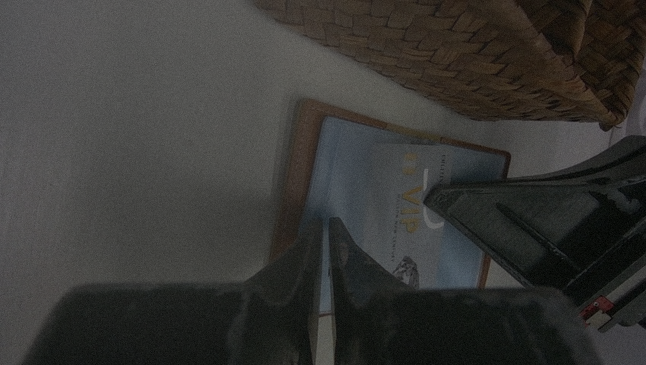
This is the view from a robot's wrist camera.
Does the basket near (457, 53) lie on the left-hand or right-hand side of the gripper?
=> Right
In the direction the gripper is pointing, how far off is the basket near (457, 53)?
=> Around 3.1 cm
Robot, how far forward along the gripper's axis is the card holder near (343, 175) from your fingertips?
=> Around 2.1 cm
